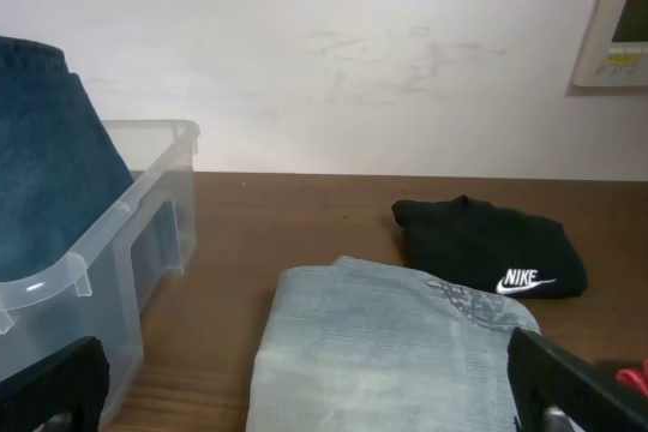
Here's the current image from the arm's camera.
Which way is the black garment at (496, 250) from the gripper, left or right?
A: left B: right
B
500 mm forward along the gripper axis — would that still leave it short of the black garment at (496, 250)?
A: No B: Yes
A
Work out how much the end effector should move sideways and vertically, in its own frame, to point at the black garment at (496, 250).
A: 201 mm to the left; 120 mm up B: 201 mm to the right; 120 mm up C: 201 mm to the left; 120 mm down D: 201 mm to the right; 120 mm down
D
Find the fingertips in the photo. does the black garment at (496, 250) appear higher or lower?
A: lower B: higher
B
